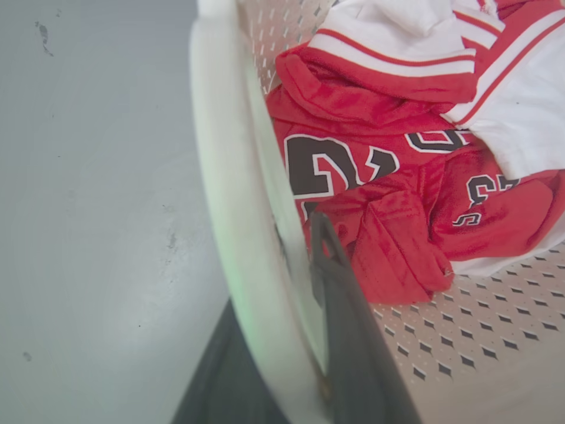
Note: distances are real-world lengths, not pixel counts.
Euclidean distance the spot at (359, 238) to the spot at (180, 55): 8 in
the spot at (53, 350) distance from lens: 10 in
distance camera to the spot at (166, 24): 9 in
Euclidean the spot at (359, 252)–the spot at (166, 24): 9 in
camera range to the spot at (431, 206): 9 in
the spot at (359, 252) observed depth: 9 in
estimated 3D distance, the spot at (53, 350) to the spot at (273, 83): 12 in
